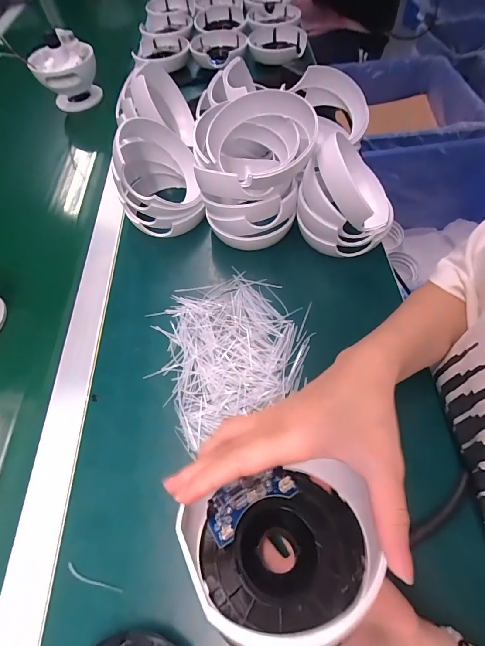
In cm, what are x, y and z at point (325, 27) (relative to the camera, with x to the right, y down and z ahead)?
(28.9, -103.6, 112.7)

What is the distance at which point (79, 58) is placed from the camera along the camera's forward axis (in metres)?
0.625

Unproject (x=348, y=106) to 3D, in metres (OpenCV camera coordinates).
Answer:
(0.152, -0.311, 0.465)

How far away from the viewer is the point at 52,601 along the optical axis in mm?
261

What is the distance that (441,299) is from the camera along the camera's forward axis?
29.6 centimetres

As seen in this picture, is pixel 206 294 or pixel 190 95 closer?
pixel 206 294

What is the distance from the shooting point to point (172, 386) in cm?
34.3

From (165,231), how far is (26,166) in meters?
0.535

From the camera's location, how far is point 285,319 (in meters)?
0.369

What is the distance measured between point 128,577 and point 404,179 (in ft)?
3.143

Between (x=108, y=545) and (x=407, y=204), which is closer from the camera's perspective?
(x=108, y=545)

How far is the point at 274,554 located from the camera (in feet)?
0.766

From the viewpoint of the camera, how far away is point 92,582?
0.881ft

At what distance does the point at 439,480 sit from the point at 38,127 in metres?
0.903

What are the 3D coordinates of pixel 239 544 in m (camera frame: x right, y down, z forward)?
(-0.002, 0.142, 0.218)

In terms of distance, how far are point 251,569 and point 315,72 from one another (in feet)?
1.809

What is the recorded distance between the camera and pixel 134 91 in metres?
0.420

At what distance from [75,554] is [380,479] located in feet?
0.846

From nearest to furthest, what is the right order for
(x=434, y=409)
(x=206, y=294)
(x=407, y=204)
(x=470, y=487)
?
1. (x=470, y=487)
2. (x=434, y=409)
3. (x=206, y=294)
4. (x=407, y=204)

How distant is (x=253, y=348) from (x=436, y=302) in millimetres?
178

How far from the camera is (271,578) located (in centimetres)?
20.7

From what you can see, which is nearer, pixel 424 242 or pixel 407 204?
pixel 407 204

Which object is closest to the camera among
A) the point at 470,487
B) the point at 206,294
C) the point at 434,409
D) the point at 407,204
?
the point at 470,487
